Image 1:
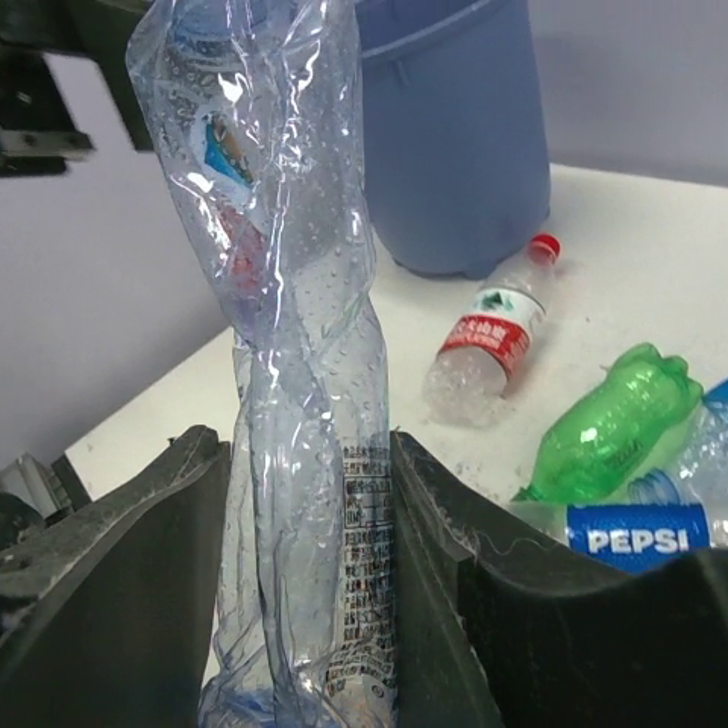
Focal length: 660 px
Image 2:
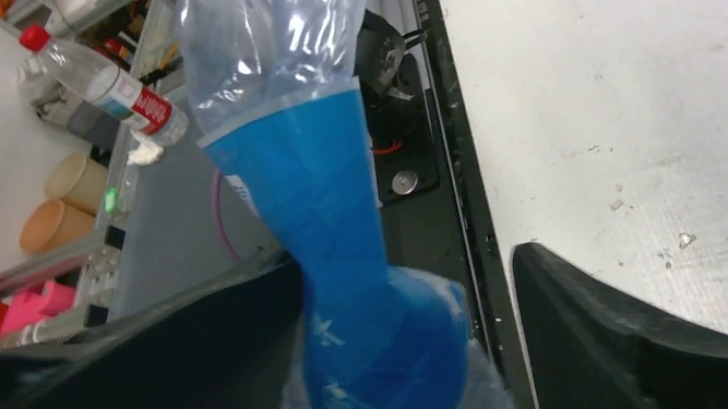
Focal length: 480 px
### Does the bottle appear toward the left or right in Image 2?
left

